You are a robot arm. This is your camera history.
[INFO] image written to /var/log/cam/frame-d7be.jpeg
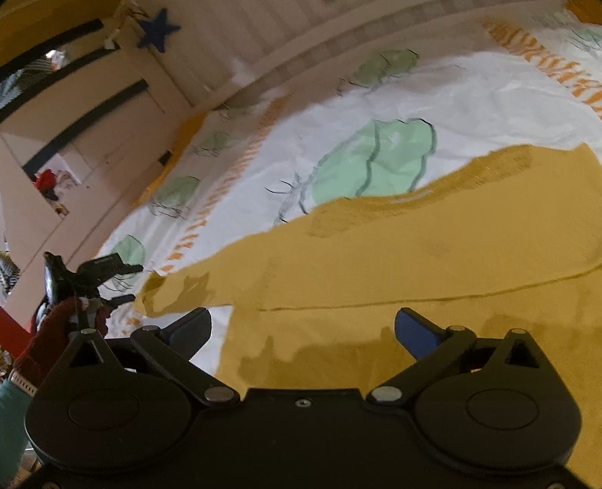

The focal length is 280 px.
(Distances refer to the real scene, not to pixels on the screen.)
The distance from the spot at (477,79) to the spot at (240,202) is 574 millimeters.
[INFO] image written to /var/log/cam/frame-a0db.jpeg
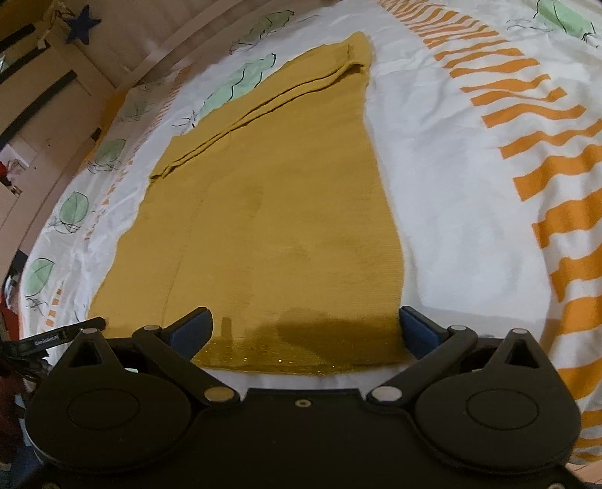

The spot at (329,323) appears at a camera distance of 147 millimeters.
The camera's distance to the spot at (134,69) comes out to 1125 millimeters.
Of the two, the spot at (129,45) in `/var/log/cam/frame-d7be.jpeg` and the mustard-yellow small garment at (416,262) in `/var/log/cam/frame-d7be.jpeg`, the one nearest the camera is the mustard-yellow small garment at (416,262) in `/var/log/cam/frame-d7be.jpeg`.
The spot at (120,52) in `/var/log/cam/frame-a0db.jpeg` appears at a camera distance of 1050 millimeters.
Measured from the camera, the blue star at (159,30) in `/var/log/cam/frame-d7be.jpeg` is 967 millimeters away.
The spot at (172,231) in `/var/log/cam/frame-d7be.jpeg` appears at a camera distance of 743 millimeters.
